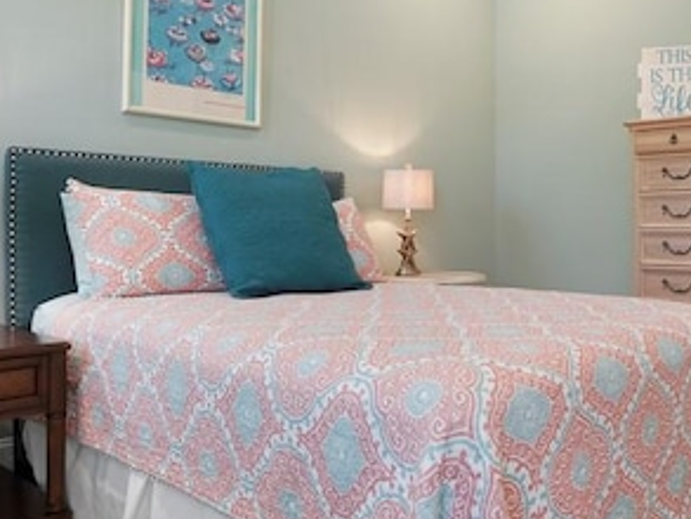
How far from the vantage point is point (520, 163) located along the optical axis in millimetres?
4596

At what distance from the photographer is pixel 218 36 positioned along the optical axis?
10.9ft

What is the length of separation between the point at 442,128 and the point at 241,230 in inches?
81.8

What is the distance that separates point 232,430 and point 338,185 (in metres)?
2.16

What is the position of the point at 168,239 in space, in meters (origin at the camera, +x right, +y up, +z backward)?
(-0.62, 0.08, -2.73)

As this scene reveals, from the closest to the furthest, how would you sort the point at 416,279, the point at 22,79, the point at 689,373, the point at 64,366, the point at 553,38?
the point at 689,373, the point at 64,366, the point at 22,79, the point at 416,279, the point at 553,38

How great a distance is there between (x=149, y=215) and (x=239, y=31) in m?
1.12

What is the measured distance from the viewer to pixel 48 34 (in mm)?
2864

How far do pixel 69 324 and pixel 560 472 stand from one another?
1645 mm

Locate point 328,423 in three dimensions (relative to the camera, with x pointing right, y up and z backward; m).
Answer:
(-0.02, -0.31, -1.40)

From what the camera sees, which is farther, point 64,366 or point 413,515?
point 64,366

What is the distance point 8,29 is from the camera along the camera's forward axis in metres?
2.77

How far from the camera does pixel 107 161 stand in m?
2.92

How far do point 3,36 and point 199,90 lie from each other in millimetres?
775

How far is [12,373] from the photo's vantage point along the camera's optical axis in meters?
2.11

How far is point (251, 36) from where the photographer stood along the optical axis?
3.42 metres

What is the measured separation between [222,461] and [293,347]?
1.01 ft

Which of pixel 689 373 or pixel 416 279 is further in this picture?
pixel 416 279

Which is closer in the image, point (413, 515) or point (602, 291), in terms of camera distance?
point (413, 515)

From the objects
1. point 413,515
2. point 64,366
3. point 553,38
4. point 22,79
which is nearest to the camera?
point 413,515

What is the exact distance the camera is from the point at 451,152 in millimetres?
4445

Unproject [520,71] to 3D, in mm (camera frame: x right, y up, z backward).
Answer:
(1146, 1227, -4558)

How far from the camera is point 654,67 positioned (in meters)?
3.79
